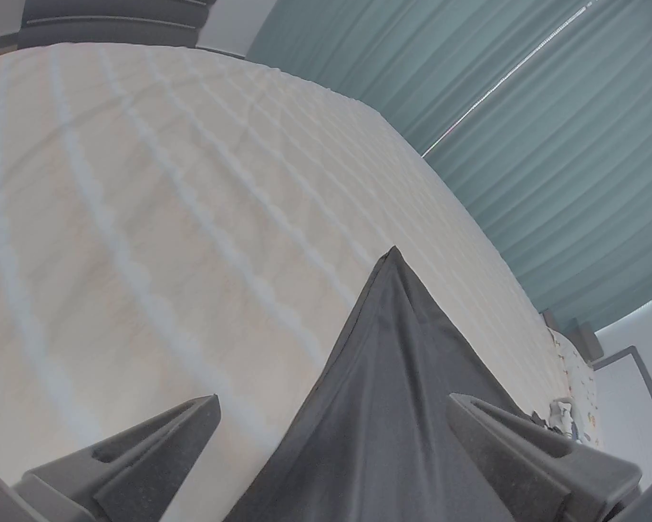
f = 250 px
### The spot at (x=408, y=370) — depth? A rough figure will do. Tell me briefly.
It's 9 inches away.

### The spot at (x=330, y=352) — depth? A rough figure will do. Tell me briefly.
It's 8 inches away.

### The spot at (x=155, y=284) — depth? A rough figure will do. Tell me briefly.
It's 6 inches away.

